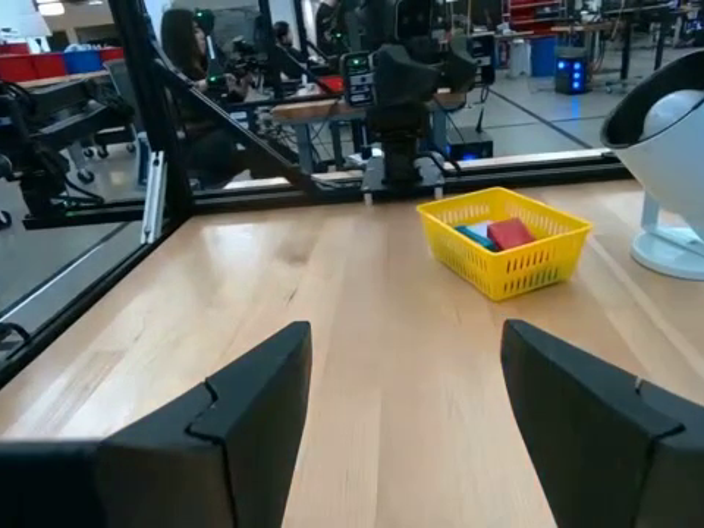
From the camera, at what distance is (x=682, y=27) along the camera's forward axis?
4.923 m

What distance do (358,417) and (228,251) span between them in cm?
36.7

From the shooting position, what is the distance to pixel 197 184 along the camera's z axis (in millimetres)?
799

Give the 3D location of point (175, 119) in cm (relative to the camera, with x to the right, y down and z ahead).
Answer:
(-26.9, -22.0, 73.2)

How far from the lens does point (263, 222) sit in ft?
2.348

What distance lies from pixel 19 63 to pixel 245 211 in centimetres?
388.2

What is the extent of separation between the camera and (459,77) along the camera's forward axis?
53.1 cm

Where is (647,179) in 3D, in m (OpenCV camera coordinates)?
(0.266, -0.076, 0.416)

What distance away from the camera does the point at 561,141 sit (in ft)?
12.783

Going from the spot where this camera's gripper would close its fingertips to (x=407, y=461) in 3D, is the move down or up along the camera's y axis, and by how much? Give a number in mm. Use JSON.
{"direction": "down", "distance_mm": 101}

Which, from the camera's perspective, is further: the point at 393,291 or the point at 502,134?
the point at 502,134

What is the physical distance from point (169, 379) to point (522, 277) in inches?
12.44

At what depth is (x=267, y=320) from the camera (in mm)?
457

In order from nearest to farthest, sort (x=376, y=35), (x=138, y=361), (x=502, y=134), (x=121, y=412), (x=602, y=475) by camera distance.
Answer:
(x=602, y=475), (x=121, y=412), (x=138, y=361), (x=376, y=35), (x=502, y=134)

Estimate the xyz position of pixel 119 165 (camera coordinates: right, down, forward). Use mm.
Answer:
(-2349, -1002, 4873)

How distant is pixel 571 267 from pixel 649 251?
0.094m

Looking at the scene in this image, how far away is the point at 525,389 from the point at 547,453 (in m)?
0.012

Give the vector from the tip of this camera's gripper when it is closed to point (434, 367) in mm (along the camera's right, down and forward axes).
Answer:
(49, 61, 255)

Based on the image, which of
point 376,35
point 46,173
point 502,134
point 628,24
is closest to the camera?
point 376,35

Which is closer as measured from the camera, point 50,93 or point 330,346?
point 330,346

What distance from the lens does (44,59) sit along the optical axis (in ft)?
12.669

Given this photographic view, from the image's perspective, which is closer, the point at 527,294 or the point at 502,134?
the point at 527,294

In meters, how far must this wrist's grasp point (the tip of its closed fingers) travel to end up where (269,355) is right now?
0.037

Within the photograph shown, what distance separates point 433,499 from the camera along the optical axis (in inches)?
10.27

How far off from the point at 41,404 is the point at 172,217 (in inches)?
16.45

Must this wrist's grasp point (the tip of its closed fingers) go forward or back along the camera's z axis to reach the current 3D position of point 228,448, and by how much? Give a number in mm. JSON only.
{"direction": "back", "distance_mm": 49}

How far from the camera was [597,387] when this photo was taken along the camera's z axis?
0.071m
